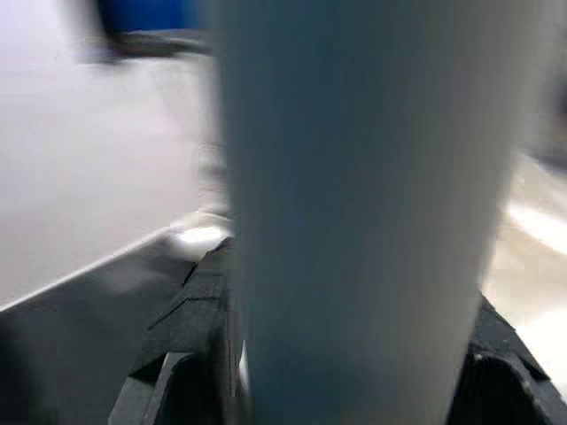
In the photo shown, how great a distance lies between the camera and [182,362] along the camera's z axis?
6.0 cm

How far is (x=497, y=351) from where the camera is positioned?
0.205 ft

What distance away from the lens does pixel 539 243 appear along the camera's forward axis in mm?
350

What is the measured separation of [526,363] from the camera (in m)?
0.063

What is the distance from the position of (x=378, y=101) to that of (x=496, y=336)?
5.0cm

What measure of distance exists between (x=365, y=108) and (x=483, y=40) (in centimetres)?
1.7

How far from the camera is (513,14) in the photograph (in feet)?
0.151

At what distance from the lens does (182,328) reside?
0.212 feet

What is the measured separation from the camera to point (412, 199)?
0.052 m

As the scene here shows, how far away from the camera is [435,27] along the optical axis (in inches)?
1.77

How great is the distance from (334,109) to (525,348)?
5.6 cm

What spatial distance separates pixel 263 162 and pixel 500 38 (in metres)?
0.035

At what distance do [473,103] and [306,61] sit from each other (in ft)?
0.078

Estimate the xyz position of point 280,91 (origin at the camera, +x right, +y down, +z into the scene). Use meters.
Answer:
(-0.001, -0.016, 0.048)

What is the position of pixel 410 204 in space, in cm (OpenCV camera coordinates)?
(1.7, 0.0, 5.2)

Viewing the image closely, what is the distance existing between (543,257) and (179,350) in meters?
0.371

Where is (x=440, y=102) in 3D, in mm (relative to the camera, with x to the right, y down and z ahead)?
(20, -14, 48)

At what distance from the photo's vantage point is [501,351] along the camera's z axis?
6.3 centimetres
